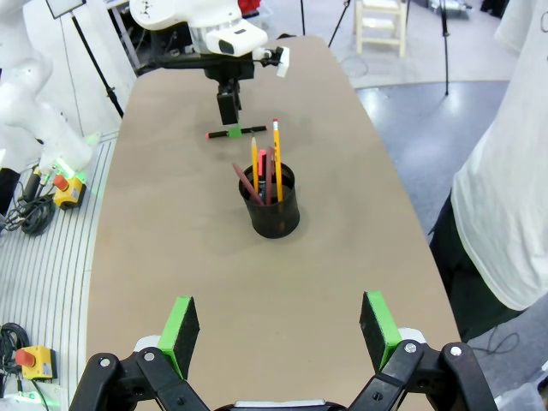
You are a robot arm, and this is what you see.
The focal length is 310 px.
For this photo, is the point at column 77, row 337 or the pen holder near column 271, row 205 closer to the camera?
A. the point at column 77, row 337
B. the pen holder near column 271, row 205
B.
